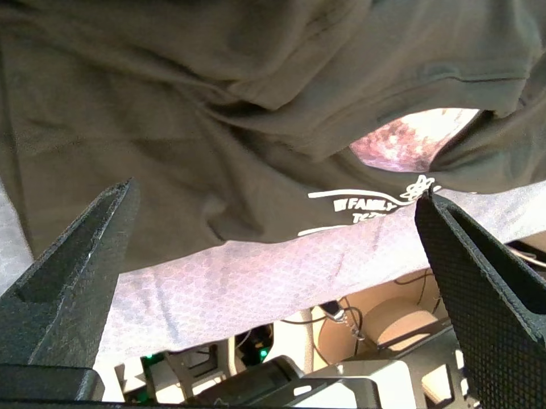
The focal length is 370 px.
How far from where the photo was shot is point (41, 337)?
0.211 feet

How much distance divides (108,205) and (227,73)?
60mm

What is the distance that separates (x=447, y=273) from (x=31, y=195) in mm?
153

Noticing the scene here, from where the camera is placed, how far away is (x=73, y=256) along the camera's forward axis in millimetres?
82

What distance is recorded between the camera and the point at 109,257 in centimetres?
9.6

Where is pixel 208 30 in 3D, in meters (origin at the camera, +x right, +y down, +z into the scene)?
(-0.020, -0.054, 0.115)

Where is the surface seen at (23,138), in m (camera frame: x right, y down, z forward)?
(-0.096, -0.025, 0.136)

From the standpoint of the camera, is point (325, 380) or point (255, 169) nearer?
point (255, 169)

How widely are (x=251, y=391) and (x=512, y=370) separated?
391mm

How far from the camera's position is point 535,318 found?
3.03 inches

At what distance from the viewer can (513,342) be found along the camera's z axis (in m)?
0.078

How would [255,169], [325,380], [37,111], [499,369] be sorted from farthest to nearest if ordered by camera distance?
[325,380], [255,169], [37,111], [499,369]

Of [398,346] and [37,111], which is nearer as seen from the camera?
[37,111]

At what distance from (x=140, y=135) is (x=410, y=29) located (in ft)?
0.440

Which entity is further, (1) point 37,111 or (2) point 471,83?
(2) point 471,83

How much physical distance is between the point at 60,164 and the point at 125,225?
6.2cm

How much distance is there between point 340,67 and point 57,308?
0.477ft

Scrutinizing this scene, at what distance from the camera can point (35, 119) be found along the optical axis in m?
0.136

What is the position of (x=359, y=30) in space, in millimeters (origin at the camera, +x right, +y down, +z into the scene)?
(38, -76, 166)

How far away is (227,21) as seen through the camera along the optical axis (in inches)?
4.44

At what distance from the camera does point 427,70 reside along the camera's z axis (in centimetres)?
19.8

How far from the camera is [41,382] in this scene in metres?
0.057

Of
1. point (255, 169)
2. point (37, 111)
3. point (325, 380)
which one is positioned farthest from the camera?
point (325, 380)
